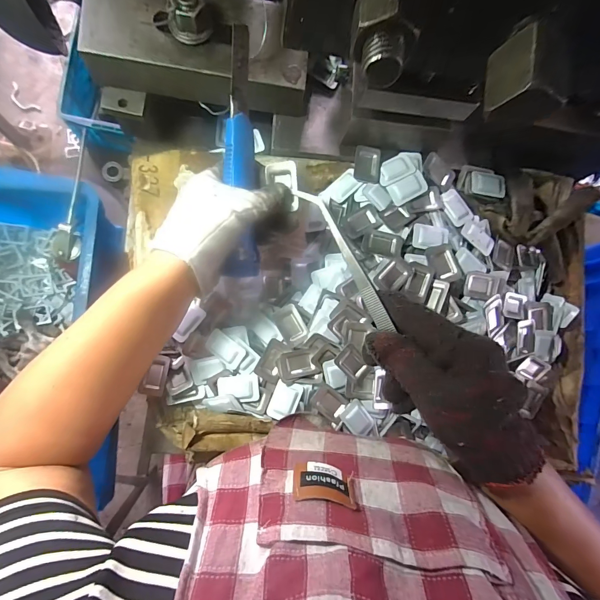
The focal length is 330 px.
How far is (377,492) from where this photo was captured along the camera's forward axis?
0.236 meters

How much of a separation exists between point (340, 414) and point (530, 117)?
355mm

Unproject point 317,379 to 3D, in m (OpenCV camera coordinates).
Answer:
(0.017, 0.081, 0.332)

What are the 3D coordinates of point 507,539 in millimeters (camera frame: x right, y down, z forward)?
(143, 167, 228)

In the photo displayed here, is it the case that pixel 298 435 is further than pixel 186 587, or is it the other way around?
pixel 298 435

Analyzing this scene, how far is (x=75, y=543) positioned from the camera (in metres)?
0.197

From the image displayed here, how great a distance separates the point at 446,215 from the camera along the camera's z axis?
0.379m

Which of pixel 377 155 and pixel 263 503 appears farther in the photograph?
pixel 377 155

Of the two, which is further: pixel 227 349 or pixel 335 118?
pixel 335 118

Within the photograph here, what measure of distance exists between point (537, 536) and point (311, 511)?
0.639 ft

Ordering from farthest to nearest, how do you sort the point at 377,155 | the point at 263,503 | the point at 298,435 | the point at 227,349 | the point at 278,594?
the point at 377,155, the point at 227,349, the point at 298,435, the point at 263,503, the point at 278,594

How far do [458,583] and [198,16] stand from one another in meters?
0.452

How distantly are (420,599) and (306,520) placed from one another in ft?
0.242

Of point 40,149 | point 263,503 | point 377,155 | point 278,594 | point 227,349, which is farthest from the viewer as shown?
point 40,149

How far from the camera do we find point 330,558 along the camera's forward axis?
183 millimetres

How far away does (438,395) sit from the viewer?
0.243 m

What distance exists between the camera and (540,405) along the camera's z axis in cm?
38.9

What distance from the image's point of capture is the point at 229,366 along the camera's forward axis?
32.4cm

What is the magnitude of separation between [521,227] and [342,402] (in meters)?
0.258

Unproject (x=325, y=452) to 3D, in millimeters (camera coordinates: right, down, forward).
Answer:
(20, 126, 268)

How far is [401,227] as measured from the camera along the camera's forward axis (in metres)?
0.365

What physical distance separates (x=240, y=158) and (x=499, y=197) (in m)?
0.283

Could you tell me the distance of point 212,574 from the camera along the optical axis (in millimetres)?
181
